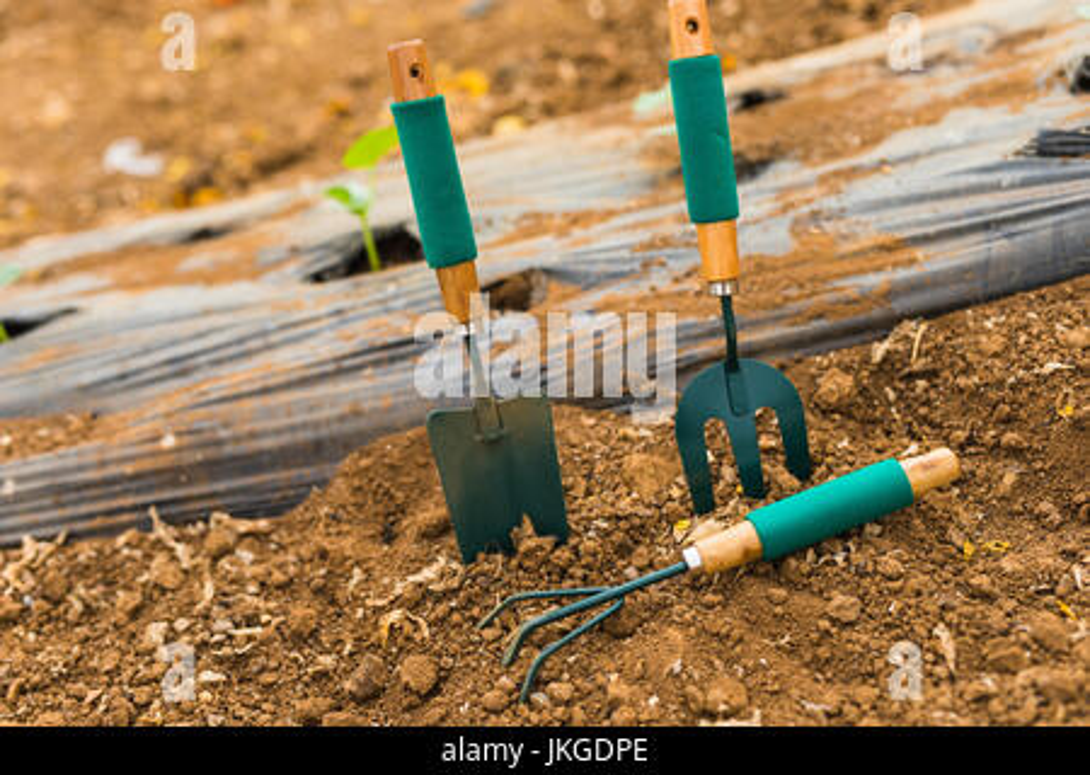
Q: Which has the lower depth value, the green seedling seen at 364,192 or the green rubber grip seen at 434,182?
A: The green rubber grip is closer to the camera.
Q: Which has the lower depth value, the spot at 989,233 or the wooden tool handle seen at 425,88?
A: The wooden tool handle seen at 425,88 is closer to the camera.
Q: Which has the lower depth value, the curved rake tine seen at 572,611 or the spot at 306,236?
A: The curved rake tine seen at 572,611 is closer to the camera.
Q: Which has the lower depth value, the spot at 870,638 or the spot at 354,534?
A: The spot at 870,638 is closer to the camera.
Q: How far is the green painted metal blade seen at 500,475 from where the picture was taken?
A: About 67.0 centimeters.
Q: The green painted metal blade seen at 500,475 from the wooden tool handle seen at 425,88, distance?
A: I'd say 18.1 centimeters.
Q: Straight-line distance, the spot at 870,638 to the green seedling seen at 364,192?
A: Close to 41.3 centimeters.
